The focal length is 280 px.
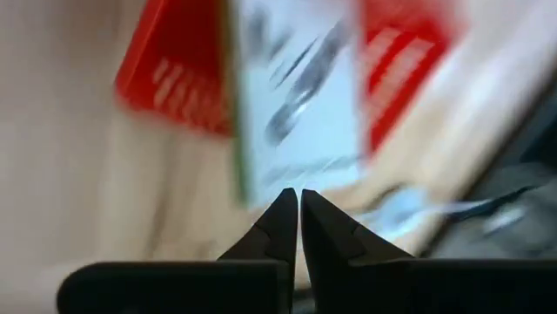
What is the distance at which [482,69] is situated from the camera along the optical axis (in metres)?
0.302

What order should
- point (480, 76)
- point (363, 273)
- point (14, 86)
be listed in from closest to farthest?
point (363, 273), point (14, 86), point (480, 76)

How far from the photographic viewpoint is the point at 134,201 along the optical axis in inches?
7.90

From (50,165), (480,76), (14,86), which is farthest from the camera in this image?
(480,76)

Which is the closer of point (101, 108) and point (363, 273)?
point (363, 273)

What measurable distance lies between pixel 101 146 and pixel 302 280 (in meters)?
0.293

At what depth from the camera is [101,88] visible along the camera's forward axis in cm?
16.5

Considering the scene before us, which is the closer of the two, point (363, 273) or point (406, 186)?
point (363, 273)

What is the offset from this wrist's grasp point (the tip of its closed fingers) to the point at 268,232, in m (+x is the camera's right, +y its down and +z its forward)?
(-0.013, 0.001, -0.038)

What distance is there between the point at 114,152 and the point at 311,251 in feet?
0.482

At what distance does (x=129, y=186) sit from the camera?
19.3 cm

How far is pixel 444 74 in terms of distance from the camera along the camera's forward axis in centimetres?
28.1

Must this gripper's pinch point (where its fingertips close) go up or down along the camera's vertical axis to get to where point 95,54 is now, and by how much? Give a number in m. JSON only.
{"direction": "up", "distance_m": 0.074}

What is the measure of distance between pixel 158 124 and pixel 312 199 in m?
0.125

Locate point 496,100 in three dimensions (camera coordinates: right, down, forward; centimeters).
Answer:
(27.2, -6.8, 34.8)

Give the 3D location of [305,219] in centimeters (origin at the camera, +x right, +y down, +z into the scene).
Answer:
(0.9, 2.1, 9.3)

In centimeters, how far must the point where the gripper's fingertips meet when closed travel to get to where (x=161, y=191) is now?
13.5

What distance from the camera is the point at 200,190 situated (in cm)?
22.0

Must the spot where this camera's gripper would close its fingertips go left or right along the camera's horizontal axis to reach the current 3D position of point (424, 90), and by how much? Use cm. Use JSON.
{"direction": "right", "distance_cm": 13.6}

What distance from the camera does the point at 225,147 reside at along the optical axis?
0.685 ft

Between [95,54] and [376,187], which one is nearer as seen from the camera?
[95,54]

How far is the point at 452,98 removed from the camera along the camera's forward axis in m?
0.310

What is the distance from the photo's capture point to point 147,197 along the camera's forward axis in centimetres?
20.3

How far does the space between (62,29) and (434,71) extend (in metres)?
0.293

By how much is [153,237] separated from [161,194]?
0.044 metres

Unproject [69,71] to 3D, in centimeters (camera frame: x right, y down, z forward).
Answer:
(-11.5, -4.7, 15.5)

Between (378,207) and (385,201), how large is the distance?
0.035 feet
